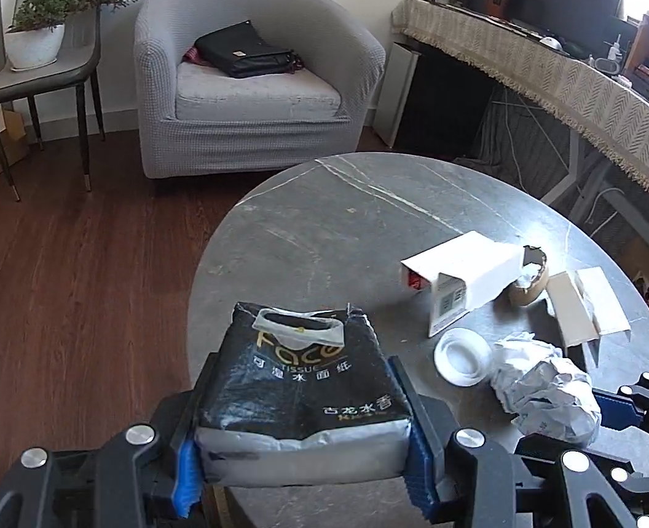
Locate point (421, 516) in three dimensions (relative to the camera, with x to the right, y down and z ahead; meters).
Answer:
(0.052, 0.130, 0.160)

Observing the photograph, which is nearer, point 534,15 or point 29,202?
point 29,202

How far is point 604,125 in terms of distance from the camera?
721mm

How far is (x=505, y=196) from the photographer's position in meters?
0.432

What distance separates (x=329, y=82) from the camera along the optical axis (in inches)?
43.02

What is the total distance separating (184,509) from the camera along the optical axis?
0.064 meters

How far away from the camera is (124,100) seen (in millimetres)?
1326

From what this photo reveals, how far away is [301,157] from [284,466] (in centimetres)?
113.1

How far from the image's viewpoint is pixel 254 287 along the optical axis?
0.829 feet

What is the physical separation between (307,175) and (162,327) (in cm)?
60.0

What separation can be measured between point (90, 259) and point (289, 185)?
32.12 inches

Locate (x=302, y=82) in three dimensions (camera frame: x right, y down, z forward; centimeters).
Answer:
(-6.2, -56.3, 107.7)

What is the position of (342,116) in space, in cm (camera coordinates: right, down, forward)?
(5.7, -44.6, 108.1)

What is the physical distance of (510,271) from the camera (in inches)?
9.41

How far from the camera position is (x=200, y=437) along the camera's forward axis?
76 mm

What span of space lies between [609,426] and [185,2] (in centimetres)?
144.3

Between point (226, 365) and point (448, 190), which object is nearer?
point (226, 365)

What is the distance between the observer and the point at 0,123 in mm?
1150

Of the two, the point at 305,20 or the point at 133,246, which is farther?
the point at 305,20

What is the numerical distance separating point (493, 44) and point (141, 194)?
1283mm

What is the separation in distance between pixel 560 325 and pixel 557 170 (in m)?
1.403

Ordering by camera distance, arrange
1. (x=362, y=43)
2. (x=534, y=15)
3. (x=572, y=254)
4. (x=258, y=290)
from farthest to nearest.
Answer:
(x=534, y=15) > (x=362, y=43) > (x=572, y=254) > (x=258, y=290)

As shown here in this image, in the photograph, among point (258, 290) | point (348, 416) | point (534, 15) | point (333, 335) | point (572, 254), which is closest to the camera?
point (348, 416)
